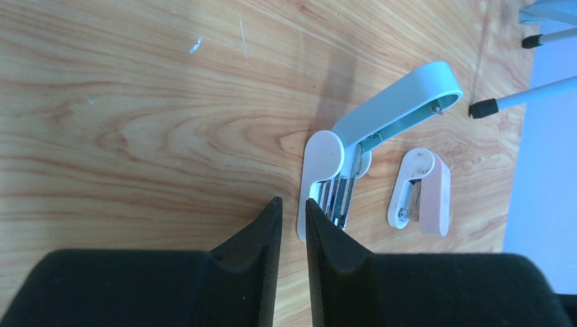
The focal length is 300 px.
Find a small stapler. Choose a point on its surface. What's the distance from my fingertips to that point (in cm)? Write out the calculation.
Where the fingertips would meet: pixel (292, 203), depth ≈ 14.9 cm
Small stapler: pixel (425, 92), depth ≈ 11.4 cm
Ahead = object depth - fingertip depth = 11.4 - 14.9 = -3.5 cm
Right of the fingertips ≈ 5.2 cm
Down from the fingertips ≈ -4.7 cm
Distance = √(ahead² + right² + down²) = √((-3.5)² + 5.2² + (-4.7)²) = 7.8 cm
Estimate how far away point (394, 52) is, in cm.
21.4
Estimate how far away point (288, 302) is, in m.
0.17
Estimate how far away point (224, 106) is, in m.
0.13
